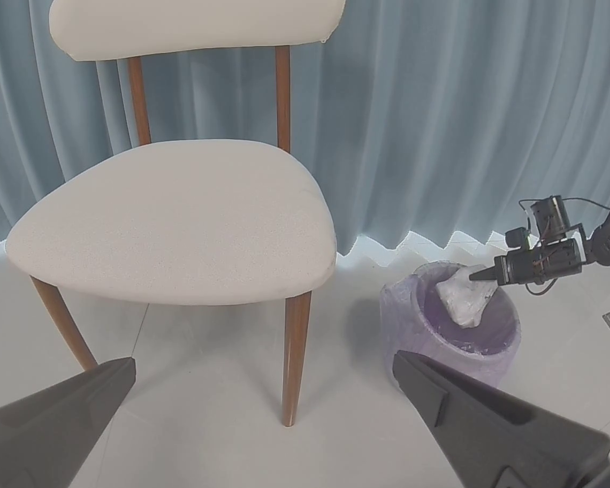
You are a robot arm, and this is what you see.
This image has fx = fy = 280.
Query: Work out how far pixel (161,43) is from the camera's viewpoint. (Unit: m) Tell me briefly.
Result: The distance from the camera to pixel (161,43) is 0.340 m.
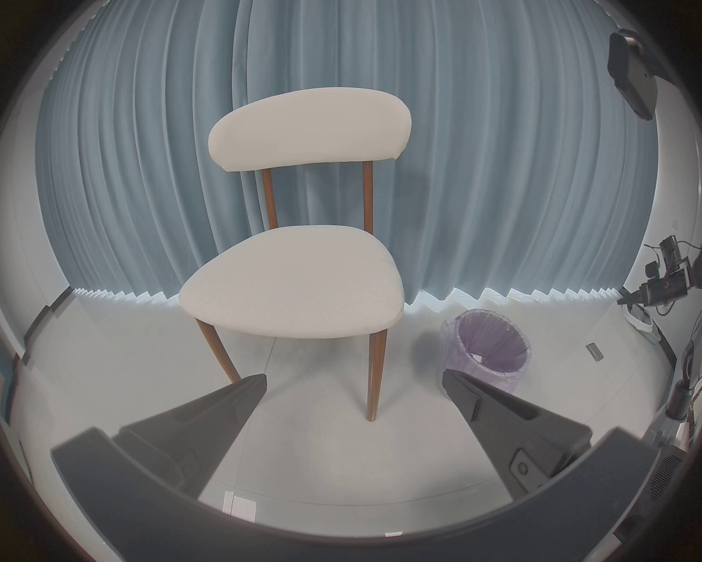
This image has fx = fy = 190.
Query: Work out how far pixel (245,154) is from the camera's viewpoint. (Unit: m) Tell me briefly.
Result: The distance from the camera to pixel (245,154) is 0.360 m.
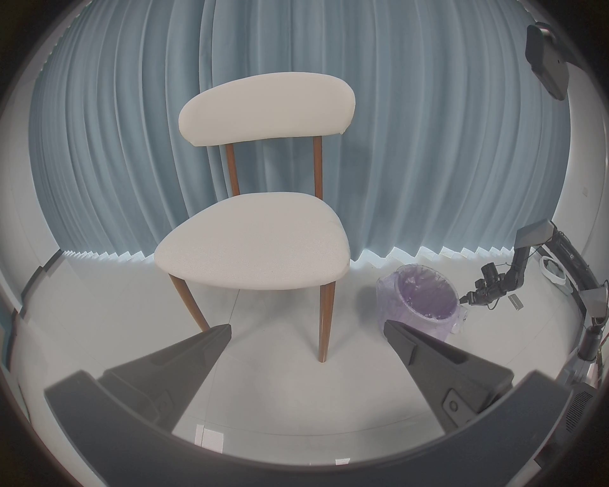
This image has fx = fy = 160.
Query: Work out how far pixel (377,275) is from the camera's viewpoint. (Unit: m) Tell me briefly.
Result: The distance from the camera to pixel (377,275) is 0.796 m.
